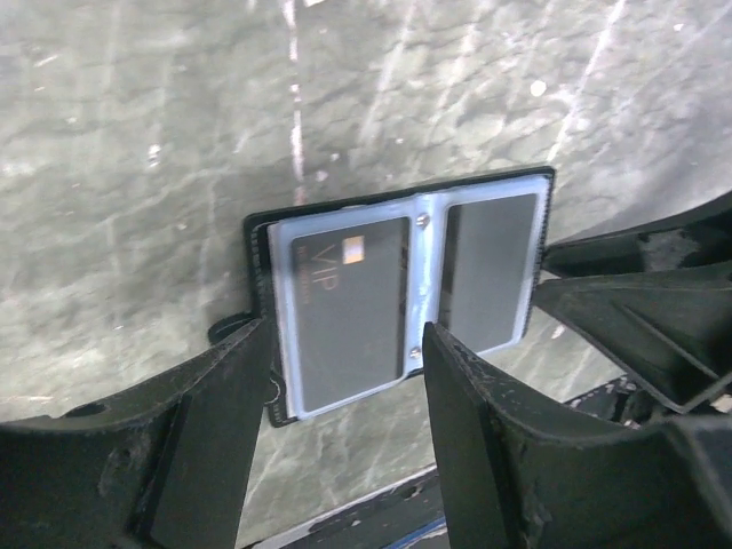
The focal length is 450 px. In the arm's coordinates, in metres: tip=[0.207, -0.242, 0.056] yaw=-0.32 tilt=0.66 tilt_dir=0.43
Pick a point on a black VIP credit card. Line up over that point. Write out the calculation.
Black VIP credit card: pixel (349, 280)
Going straight down, the gripper lands at: (321, 287)
Gap right in the picture ≈ 0.013 m
Gap up in the picture ≈ 0.000 m
Picture right, in the arm's axes = (cos(yaw), sin(yaw)) = (cos(-0.32), sin(-0.32)) = (0.949, -0.315)
Picture up, in the arm's axes = (-sin(yaw), cos(yaw)) = (0.315, 0.949)
Move = gap right · picture right + gap up · picture up = 0.013 · (0.949, -0.315) + 0.000 · (0.315, 0.949) = (0.012, -0.004) m
Target = tip + move = (0.207, -0.242) + (0.012, -0.004) = (0.219, -0.246) m
Length of the move = √(0.012² + (-0.004)²) = 0.013 m
Lined up before the move (within 0.02 m)? 0.013 < 0.02, so yes
